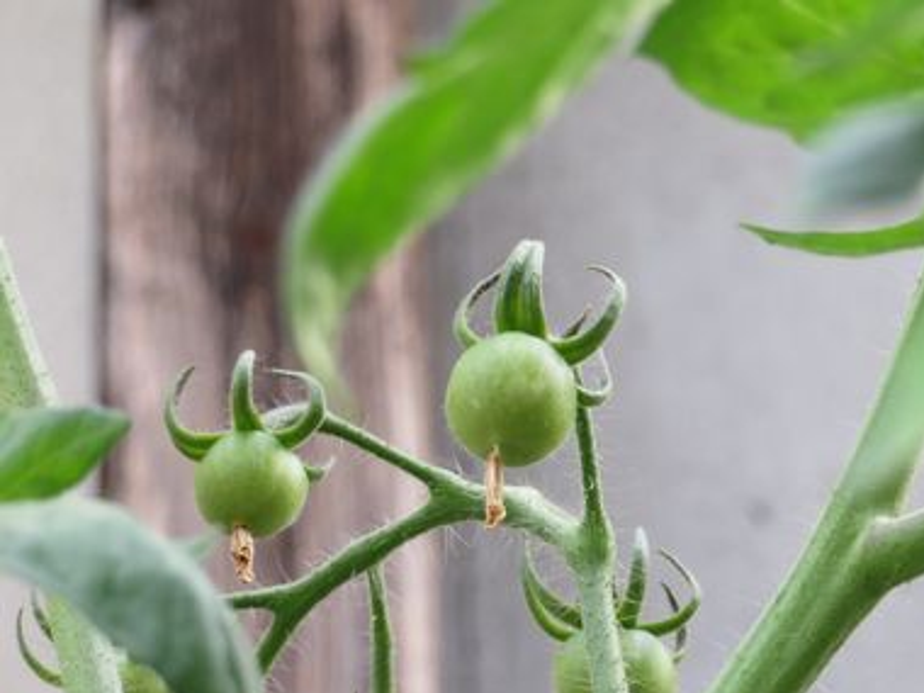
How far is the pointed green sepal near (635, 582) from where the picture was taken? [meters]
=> Approximately 0.393 m
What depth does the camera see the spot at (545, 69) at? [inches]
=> Approximately 8.2 in
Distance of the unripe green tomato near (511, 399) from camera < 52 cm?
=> Yes
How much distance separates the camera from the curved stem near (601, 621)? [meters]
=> Approximately 0.366 m
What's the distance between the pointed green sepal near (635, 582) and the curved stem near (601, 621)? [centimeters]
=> Approximately 2.7 cm
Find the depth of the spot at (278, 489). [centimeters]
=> Approximately 35.7 cm
